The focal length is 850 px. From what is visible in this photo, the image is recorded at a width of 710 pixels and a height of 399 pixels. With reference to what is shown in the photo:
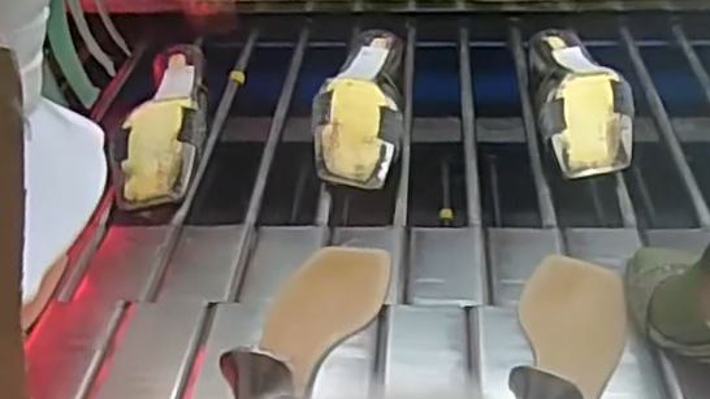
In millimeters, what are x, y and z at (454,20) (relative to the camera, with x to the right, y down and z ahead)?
(123, -222, 1053)

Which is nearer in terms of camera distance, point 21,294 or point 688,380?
point 21,294

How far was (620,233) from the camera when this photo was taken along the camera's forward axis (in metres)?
0.685

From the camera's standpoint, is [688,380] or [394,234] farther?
[394,234]

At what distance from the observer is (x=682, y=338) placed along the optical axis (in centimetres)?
56.5

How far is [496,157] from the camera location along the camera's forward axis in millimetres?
1145

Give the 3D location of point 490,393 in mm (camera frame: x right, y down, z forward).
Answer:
(89, 127, 556)

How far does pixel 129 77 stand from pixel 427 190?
38.4cm

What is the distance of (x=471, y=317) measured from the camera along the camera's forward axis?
2.021 feet

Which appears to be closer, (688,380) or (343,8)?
(688,380)

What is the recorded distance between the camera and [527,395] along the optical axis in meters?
0.485

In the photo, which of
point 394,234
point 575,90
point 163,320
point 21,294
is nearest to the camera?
point 21,294

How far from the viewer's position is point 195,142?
75.4 cm

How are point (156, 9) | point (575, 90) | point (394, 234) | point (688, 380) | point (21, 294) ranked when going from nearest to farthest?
point (21, 294) < point (688, 380) < point (394, 234) < point (575, 90) < point (156, 9)

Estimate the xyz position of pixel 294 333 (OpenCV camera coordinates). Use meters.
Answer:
(-0.043, 0.094, 0.600)

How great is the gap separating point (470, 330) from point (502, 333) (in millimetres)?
23

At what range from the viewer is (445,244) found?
684mm

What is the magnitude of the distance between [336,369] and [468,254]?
0.159m

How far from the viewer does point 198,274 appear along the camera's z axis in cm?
66.9

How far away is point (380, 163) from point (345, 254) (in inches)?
4.22

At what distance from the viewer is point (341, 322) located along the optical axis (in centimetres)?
61.1

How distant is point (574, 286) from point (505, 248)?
68mm

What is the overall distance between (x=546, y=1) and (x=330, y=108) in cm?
39.8
